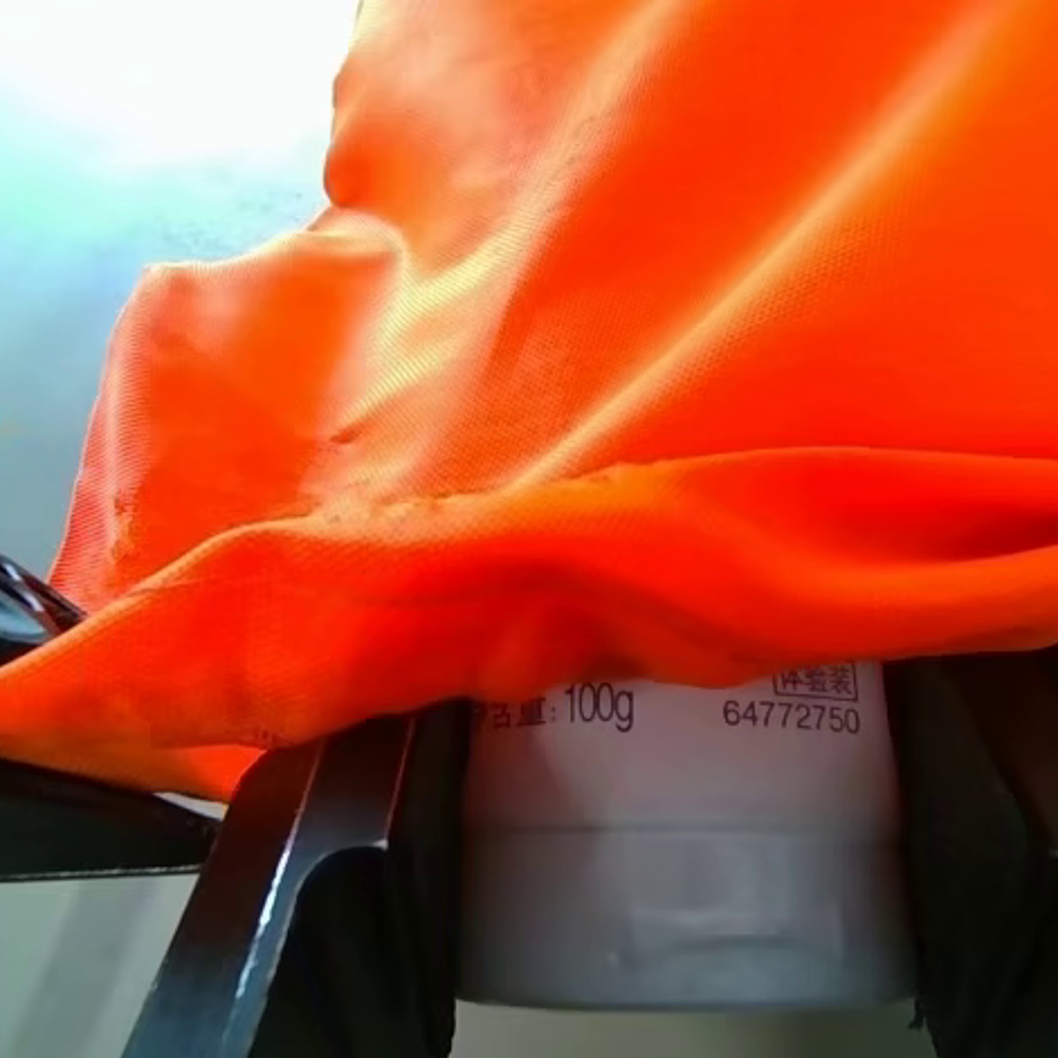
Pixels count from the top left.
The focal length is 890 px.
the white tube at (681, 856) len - 36 mm
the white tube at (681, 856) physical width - 23 mm
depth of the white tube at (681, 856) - 67 mm
